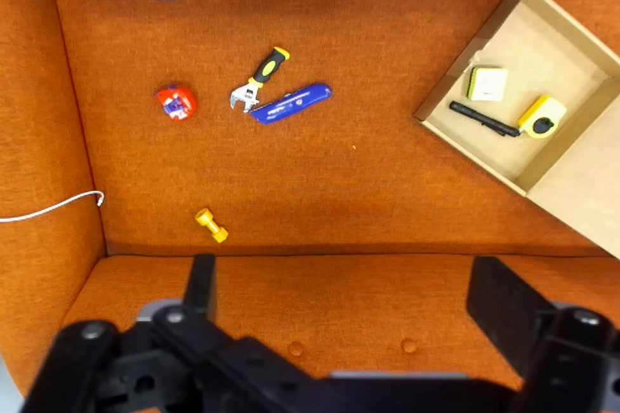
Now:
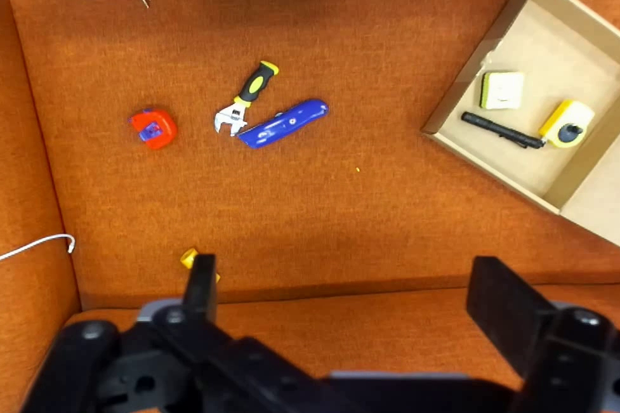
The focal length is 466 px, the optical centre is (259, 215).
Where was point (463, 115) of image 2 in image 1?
[451, 104]
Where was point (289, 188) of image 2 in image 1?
[293, 160]
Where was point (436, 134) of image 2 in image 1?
[424, 121]
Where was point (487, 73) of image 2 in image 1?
[475, 68]
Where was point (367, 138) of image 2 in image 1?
[364, 120]
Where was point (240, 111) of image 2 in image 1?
[253, 91]
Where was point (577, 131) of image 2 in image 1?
[550, 124]
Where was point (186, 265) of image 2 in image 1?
[200, 222]
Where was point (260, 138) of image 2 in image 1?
[270, 115]
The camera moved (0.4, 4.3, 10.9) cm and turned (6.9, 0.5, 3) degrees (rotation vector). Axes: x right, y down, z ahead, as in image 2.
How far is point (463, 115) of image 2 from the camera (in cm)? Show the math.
In image 1: (451, 104)
Lens distortion: small
With the camera's turn undone = (451, 104) rotated by (-6.9, -0.5, -3) degrees = (438, 153)
Shift in y = 153 − 115 = 38 px
Pixels from centre = 153 − 215 = -62 px
Depth = (focal length × move down − pixels from centre × move ahead) / shift = (466 × 4.3 − (-62) × 10.9) / 38 = (2003.8 − (-675.8)) / 38 = 2679.6 / 38 = 70.5 cm
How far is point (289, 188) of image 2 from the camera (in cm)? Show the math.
In image 1: (293, 160)
Lens distortion: small
With the camera's turn undone = (293, 160) rotated by (-6.9, -0.5, -3) degrees = (287, 215)
Shift in y = 215 − 188 = 27 px
Pixels from centre = 215 − 215 = 0 px
Depth = (focal length × move down − pixels from centre × move ahead) / shift = (466 × 4.3 − 0 × 10.9) / 27 = (2003.8 − 0) / 27 = 2003.8 / 27 = 74.2 cm
